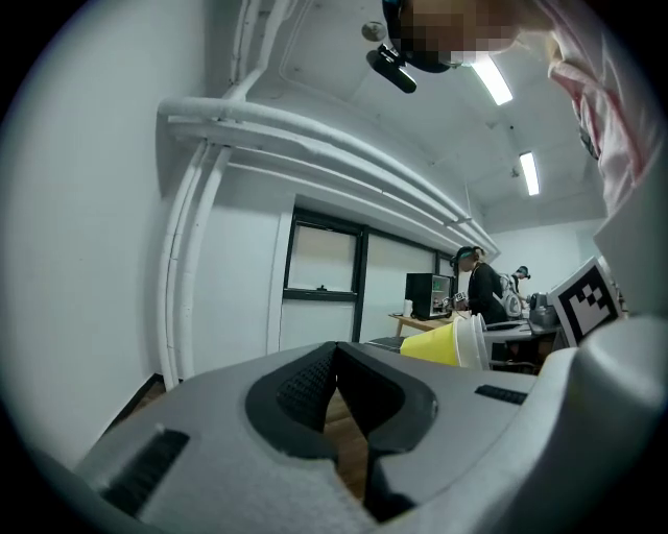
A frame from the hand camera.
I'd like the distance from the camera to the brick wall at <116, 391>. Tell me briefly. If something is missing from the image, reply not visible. not visible
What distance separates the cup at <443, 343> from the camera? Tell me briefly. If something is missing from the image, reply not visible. It's about 0.4 feet away.
